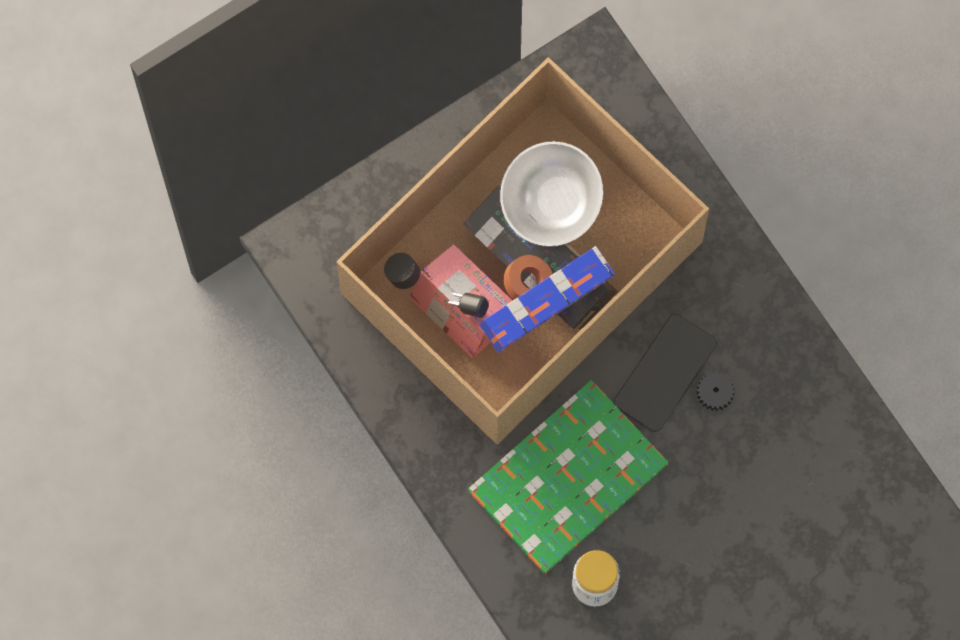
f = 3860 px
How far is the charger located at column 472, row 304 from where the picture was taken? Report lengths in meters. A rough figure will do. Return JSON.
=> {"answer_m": 5.1}
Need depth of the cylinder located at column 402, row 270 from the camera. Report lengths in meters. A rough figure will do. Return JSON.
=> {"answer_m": 5.2}
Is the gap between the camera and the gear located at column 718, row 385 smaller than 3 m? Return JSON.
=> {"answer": false}
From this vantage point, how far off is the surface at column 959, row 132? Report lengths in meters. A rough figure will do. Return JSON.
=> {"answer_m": 6.3}
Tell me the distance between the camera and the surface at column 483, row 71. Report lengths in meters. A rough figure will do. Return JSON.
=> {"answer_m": 6.1}
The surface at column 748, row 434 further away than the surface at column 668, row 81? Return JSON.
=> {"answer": false}
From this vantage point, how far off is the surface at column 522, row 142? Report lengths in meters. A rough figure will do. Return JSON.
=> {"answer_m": 5.3}
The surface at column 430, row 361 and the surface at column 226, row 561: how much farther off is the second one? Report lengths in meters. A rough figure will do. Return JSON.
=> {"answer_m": 1.0}
